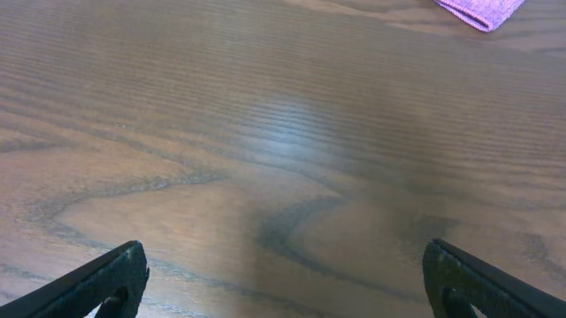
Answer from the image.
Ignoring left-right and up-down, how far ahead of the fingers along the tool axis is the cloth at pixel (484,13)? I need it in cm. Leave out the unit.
23.2
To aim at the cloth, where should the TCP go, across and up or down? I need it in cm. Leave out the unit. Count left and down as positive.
[-19.2, -8.4]
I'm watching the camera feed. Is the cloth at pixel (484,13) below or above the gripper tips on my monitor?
above
